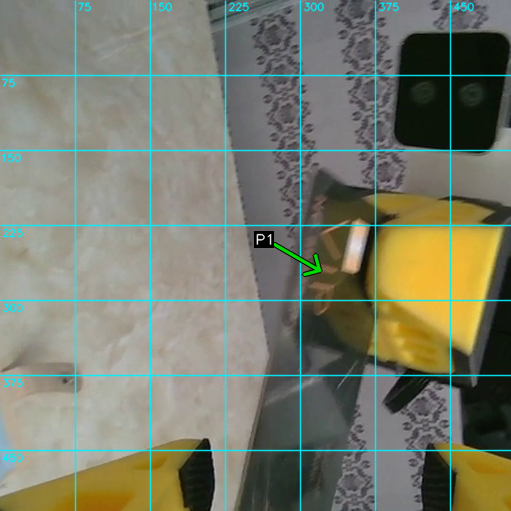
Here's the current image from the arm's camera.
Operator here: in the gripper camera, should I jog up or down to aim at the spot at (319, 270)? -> up
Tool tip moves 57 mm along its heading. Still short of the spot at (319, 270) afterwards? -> No
